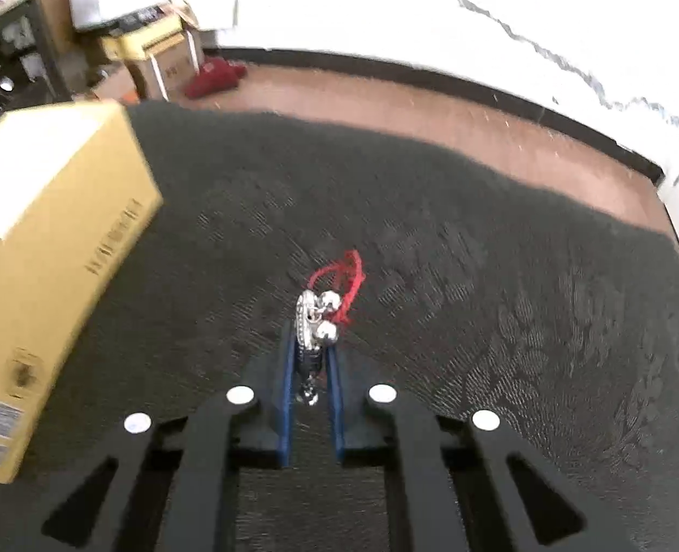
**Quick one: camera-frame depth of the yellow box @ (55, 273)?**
0.167m

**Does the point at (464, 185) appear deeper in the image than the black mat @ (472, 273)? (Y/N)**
Y

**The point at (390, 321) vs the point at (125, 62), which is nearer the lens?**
the point at (390, 321)

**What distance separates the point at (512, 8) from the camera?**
0.837m

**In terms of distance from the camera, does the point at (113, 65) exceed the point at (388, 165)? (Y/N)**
Y

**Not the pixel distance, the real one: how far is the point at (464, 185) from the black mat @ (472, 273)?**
0.102m

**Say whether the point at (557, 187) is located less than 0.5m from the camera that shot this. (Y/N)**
N

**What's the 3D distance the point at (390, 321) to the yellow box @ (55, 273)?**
0.238m

